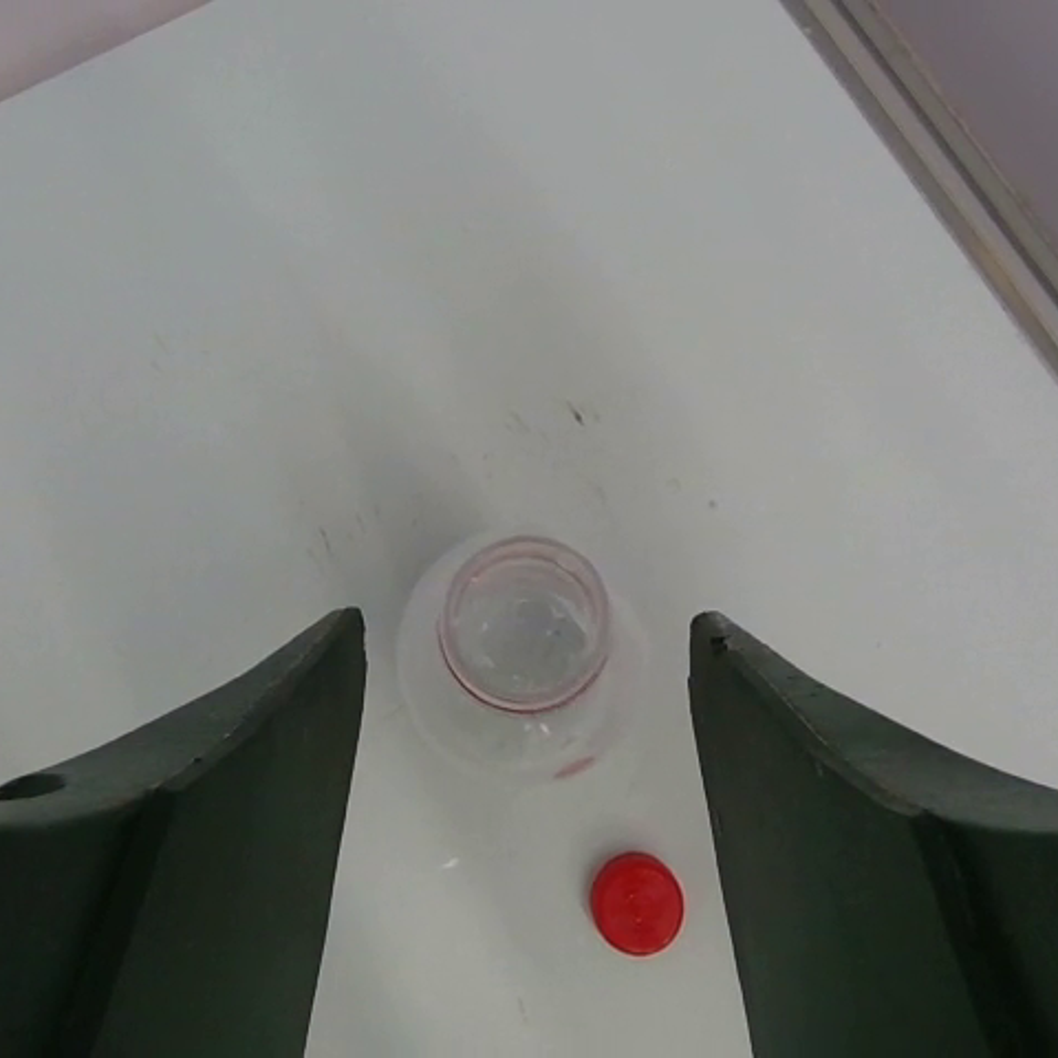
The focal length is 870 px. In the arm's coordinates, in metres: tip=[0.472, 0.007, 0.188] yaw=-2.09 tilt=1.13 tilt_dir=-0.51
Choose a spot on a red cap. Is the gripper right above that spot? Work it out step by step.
Red cap: at (638, 898)
Where the gripper would land: (539, 690)
Error right in the image ≈ 0.033 m
Error up in the image ≈ -0.070 m
Image right, in the arm's axes = (cos(yaw), sin(yaw)) = (cos(-2.09), sin(-2.09)) = (-0.496, -0.868)
Image up, in the arm's axes = (-sin(yaw), cos(yaw)) = (0.868, -0.496)
Move = error right × image right + error up × image up = 0.033 × (-0.496, -0.868) + (-0.070) × (0.868, -0.496) = (-0.077, 0.006) m
Goal = tip + move = (0.472, 0.007) + (-0.077, 0.006) = (0.395, 0.013) m
Distance to move = √((-0.077)² + 0.006²) = 0.077 m
Lined up (within 0.02 m)? 0.077 ≥ 0.02, so no
